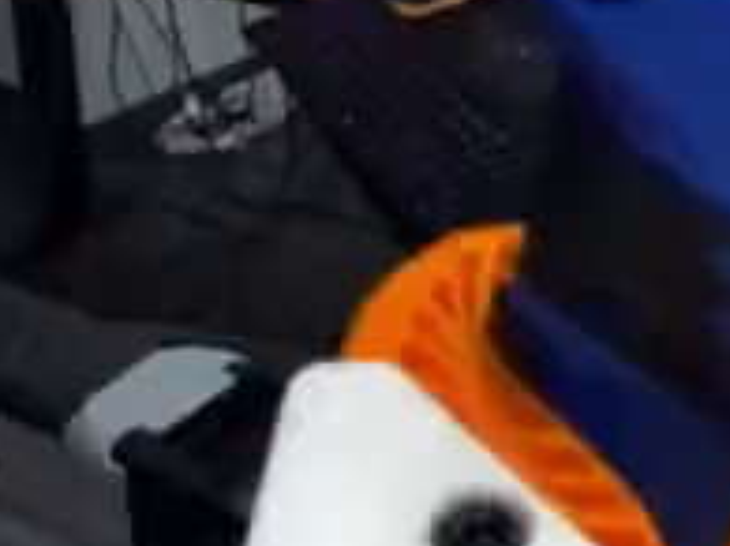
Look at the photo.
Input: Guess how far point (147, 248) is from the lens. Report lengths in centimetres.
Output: 263 centimetres
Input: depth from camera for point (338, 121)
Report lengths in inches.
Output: 44 inches
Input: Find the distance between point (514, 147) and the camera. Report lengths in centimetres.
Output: 106 centimetres
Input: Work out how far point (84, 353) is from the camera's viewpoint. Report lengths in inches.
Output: 18 inches
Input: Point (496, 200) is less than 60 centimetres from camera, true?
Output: No
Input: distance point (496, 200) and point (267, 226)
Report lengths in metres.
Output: 1.73 metres
